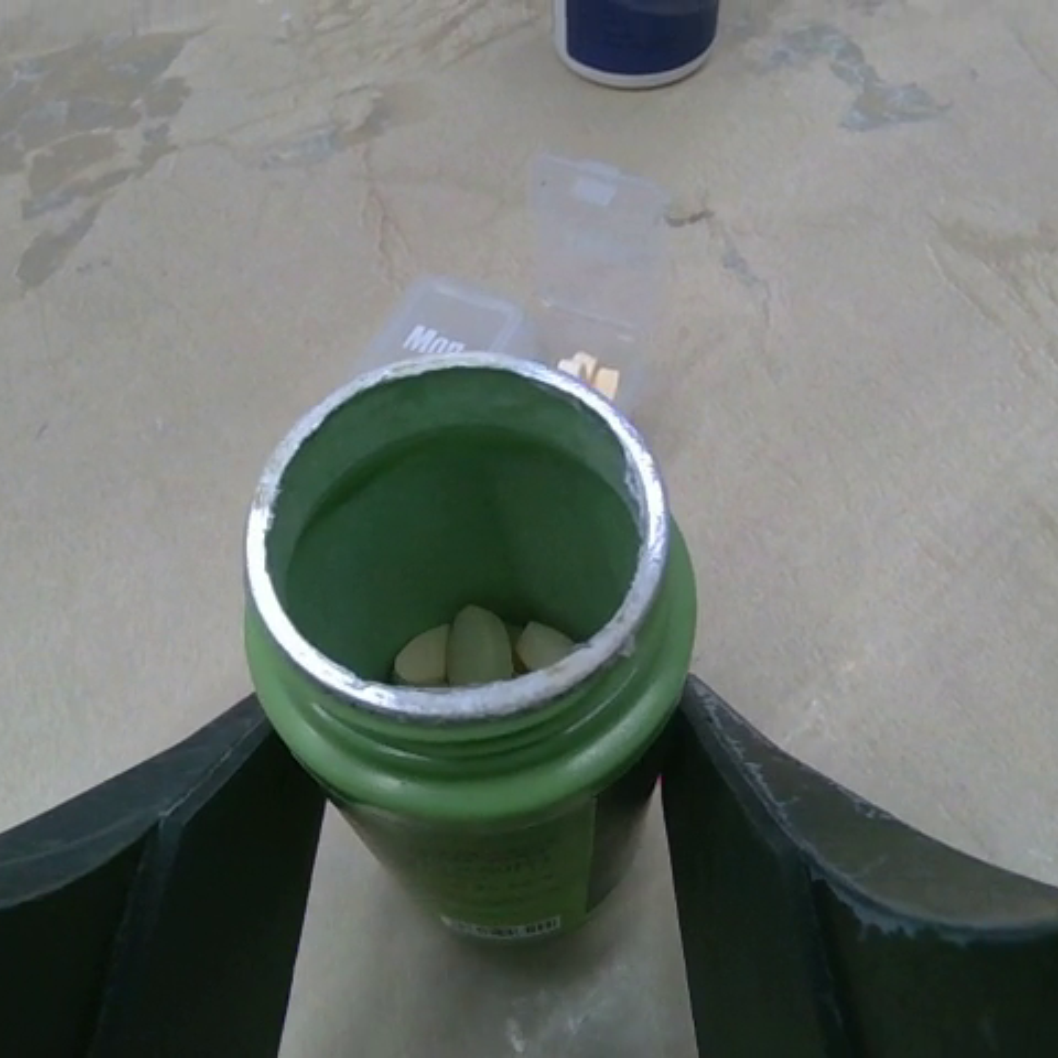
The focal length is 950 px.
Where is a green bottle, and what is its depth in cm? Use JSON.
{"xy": [461, 490], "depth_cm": 12.4}
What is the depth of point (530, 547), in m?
0.133
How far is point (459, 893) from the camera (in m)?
0.126
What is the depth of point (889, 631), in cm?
19.5
